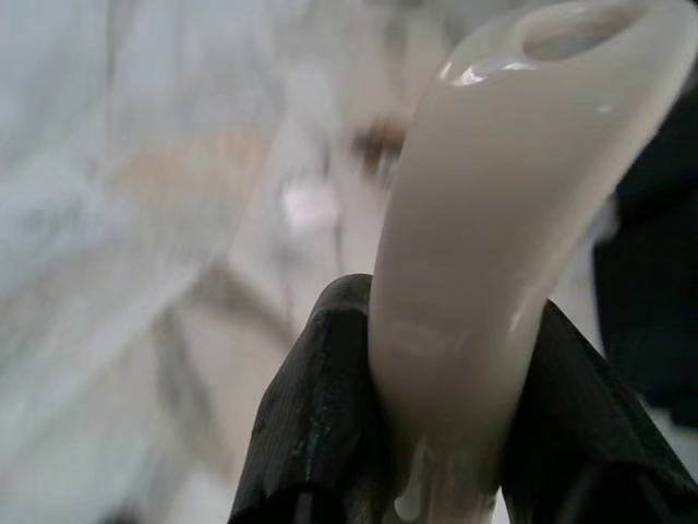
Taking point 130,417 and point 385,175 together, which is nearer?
point 130,417

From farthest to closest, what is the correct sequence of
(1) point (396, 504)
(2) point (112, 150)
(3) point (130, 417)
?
1. (2) point (112, 150)
2. (3) point (130, 417)
3. (1) point (396, 504)

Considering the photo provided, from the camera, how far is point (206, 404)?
26.02 inches

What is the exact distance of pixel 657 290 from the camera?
34.04 inches

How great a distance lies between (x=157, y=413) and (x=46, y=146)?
500 mm

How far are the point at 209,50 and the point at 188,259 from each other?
43.5cm

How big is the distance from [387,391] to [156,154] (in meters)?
0.834

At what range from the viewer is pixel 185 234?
752 mm

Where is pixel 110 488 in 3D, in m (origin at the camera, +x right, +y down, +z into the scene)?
(-0.318, 0.307, 0.585)

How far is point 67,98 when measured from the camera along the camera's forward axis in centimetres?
78.8

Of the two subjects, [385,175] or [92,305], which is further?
[385,175]

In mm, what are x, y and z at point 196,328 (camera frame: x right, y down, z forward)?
(-241, 112, 694)

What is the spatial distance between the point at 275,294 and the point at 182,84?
0.441 meters

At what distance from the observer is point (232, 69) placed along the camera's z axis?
87.9cm

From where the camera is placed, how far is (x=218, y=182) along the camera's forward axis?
799 millimetres

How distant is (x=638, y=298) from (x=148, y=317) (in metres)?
0.918

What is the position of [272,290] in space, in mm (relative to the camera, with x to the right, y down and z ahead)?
(-134, 59, 756)

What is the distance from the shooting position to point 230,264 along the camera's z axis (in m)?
0.752

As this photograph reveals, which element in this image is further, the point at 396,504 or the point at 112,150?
the point at 112,150

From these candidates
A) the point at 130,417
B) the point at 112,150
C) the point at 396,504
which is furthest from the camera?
the point at 112,150

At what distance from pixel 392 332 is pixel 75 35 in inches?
39.54

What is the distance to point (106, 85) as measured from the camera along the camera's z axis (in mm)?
806

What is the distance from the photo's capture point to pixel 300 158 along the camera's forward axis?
0.860 m
